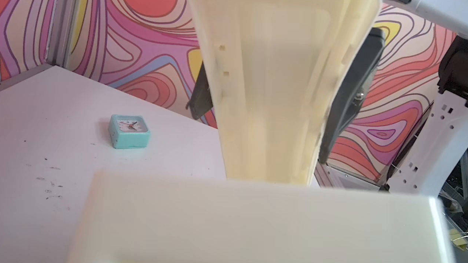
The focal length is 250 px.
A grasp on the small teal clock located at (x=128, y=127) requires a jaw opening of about 0.071 m.
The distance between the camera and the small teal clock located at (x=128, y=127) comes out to 0.464 m.
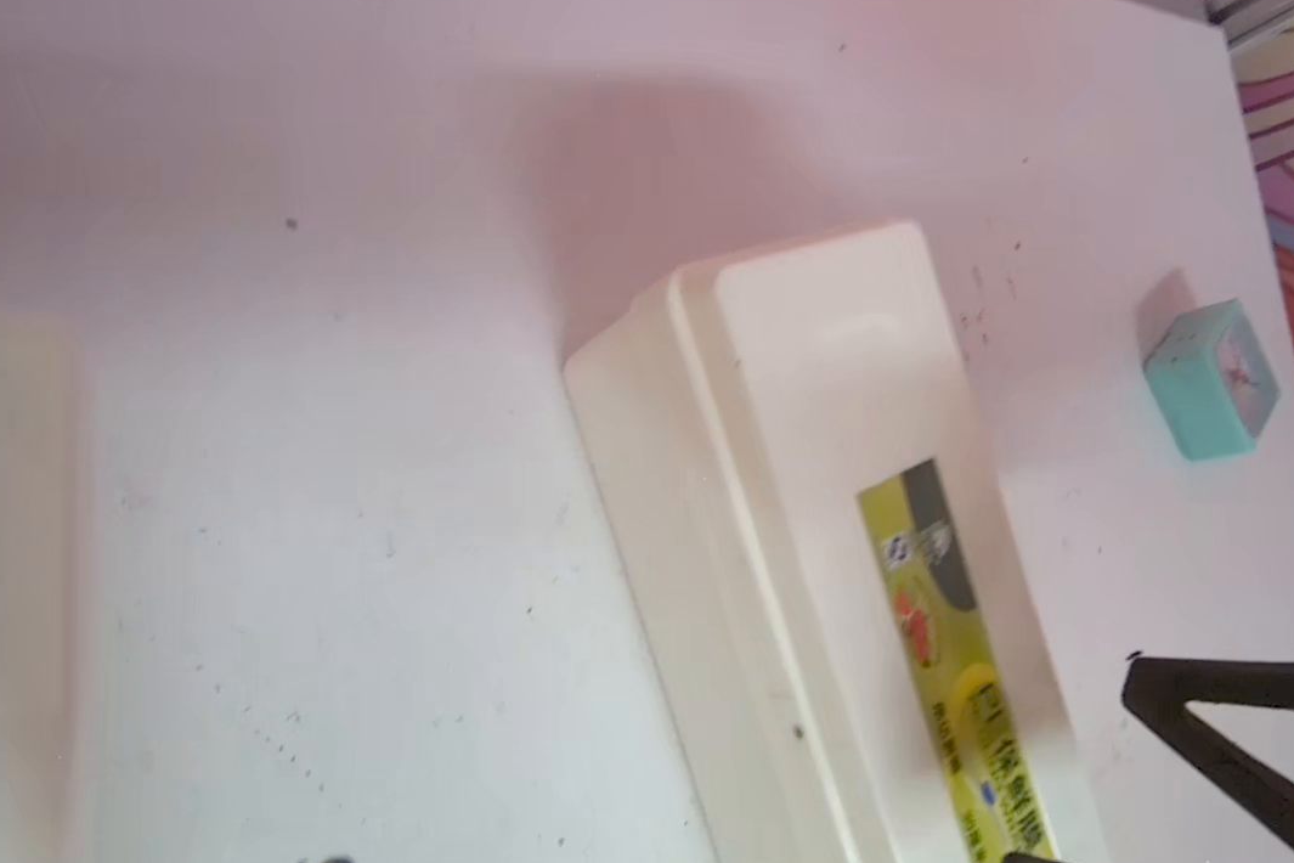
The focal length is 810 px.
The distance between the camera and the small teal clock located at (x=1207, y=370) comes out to 0.411 m.
